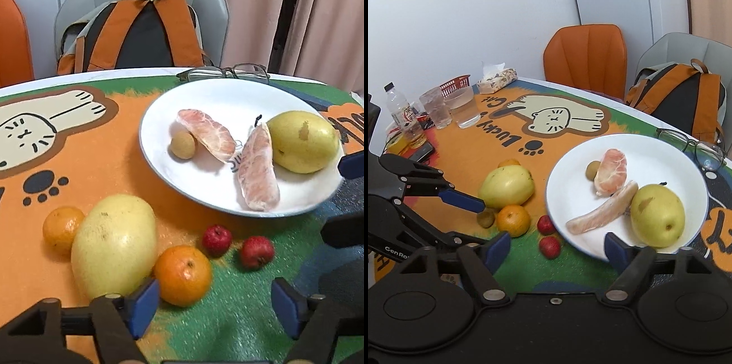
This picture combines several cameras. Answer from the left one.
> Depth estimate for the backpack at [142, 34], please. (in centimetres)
54.8 centimetres
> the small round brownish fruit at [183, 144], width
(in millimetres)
25 millimetres
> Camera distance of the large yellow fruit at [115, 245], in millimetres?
166 millimetres
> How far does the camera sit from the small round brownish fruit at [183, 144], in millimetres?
266 millimetres
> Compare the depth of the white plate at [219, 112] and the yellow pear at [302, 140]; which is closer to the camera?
the yellow pear
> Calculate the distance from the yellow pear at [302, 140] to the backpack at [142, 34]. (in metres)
0.520 metres
